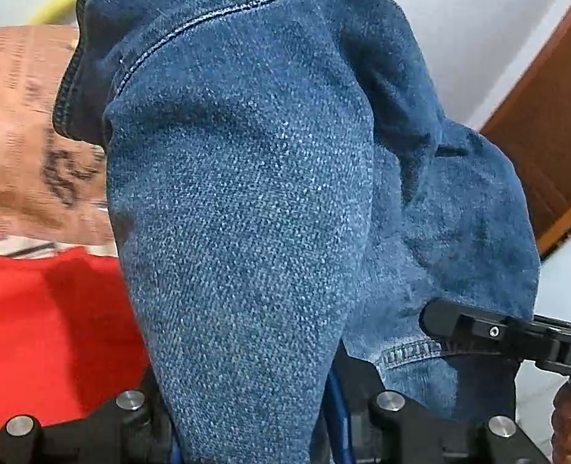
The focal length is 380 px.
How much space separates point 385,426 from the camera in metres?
0.073

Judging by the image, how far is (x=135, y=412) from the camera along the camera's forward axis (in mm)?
72

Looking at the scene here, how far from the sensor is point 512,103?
1841 mm

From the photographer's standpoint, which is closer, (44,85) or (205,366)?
(205,366)

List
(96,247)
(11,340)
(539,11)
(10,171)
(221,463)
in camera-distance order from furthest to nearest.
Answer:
(539,11), (96,247), (10,171), (11,340), (221,463)

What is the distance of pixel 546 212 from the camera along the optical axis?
5.411 ft

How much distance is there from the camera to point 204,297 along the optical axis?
3.15 inches

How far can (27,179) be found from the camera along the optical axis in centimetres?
34.8

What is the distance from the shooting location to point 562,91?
1537 mm

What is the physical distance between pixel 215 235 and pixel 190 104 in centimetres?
3.5

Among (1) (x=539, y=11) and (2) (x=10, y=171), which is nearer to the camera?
(2) (x=10, y=171)

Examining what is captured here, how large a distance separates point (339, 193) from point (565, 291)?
143.8cm

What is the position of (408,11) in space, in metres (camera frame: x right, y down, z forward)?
(0.551, -0.956, 1.383)

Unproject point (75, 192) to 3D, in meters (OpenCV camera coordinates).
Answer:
(-0.256, -0.049, 0.409)

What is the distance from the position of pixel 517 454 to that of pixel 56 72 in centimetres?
53.4

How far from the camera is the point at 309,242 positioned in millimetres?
84

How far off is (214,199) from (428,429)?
0.226ft

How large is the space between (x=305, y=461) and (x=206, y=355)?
0.121ft

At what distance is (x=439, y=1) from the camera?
4.491ft

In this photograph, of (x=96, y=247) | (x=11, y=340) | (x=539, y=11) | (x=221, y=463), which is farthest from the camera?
(x=539, y=11)

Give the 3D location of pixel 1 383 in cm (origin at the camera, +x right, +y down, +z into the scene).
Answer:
(-21.1, 11.4, 20.6)

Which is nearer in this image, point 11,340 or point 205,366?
point 205,366

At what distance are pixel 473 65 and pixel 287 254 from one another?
7.115ft
